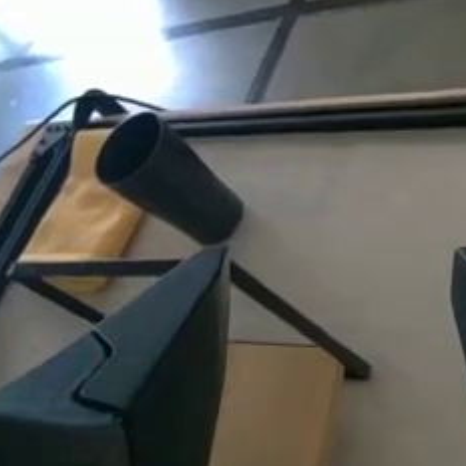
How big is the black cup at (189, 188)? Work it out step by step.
Actual span ≈ 14.6 cm
Endpoints: (109, 135), (239, 222)
Span in the image = √((239 - 109)² + (222 - 135)²) = 156 px
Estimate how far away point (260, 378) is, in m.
0.458
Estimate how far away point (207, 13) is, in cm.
278.1
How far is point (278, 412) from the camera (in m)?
0.434
